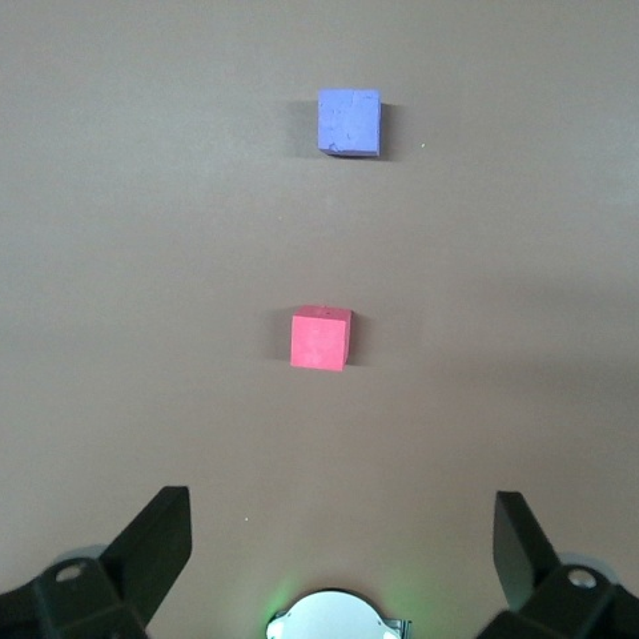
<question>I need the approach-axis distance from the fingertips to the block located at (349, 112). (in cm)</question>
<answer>38 centimetres.</answer>
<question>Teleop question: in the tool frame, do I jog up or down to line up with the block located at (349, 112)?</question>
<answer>Up.</answer>
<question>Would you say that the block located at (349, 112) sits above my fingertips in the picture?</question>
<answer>Yes.</answer>
